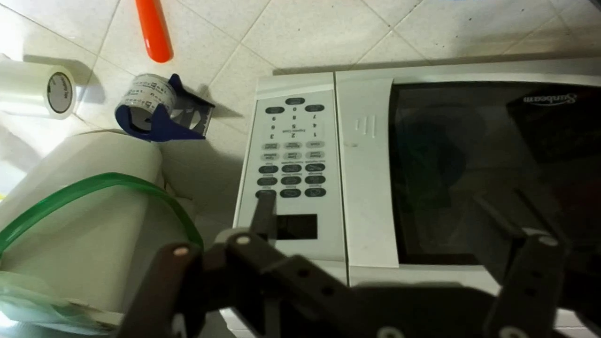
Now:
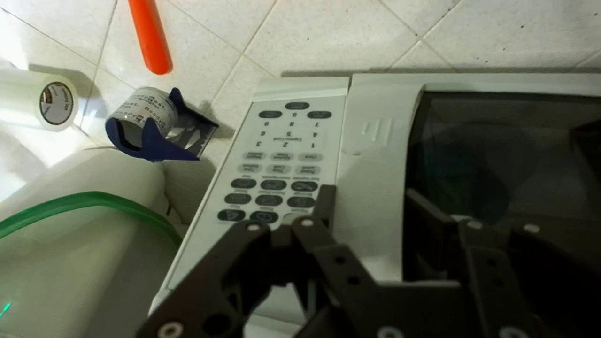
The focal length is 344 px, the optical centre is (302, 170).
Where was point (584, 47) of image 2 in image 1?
[515, 34]
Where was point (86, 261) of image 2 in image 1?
[113, 234]
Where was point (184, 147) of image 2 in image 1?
[189, 128]
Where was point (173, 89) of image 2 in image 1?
[173, 75]
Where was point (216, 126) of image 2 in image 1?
[213, 107]
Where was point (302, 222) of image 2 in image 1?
on the gripper
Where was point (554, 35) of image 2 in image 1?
[493, 26]
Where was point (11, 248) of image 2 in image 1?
[47, 228]
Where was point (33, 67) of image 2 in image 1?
[28, 58]
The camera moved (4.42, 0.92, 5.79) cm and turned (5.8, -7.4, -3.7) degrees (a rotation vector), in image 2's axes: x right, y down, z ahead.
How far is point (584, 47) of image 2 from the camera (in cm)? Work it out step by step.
Match in image 1: (515, 34)
Lens distortion: small
Corrected for the turn = (515, 34) rotated by (-5.8, 7.4, 3.7) degrees = (581, 78)
Disparity in y = 78 - 47 = 31 px
Pixels from centre = 78 - 170 = -92 px
Depth = (focal length * move down - pixels from centre * move ahead) / disparity = (344 * 0.92 - (-92) * 5.79) / 31 = (316.48 - (-532.68)) / 31 = 849.16 / 31 = 27.4 cm
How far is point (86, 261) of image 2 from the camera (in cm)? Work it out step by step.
Match in image 1: (113, 234)
Lens distortion: small
Corrected for the turn = (113, 234) rotated by (-5.8, 7.4, 3.7) degrees = (159, 255)
Disparity in x = 159 - 86 = 73 px
Pixels from centre = 159 - 302 = -143 px
Depth = (focal length * move right - pixels from centre * move ahead) / disparity = (344 * 4.42 - (-143) * 5.79) / 73 = (1520.48 - (-827.97)) / 73 = 2348.45 / 73 = 32.2 cm
